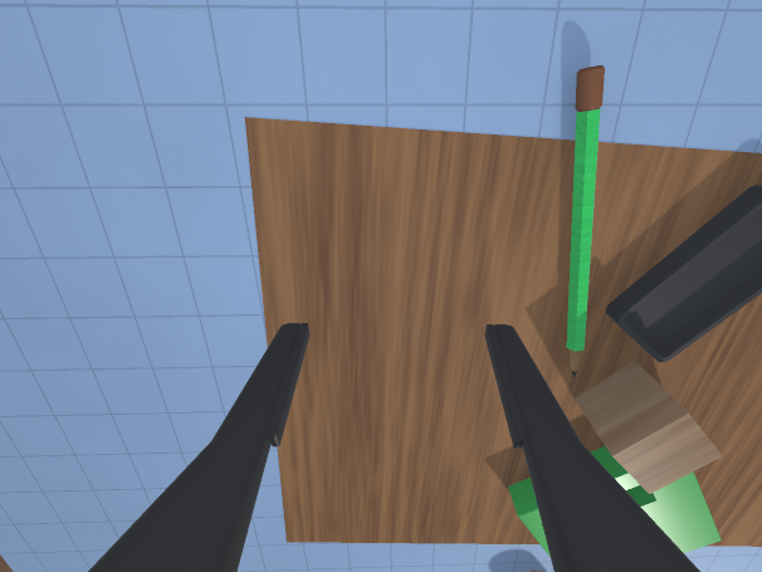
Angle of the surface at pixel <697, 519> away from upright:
90°
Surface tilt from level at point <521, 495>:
90°
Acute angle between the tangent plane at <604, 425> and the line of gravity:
0°
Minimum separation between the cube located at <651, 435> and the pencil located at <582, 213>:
17 mm
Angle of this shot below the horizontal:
65°
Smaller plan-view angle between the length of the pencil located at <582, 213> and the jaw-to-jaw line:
81°
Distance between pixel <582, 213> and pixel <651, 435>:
103 mm
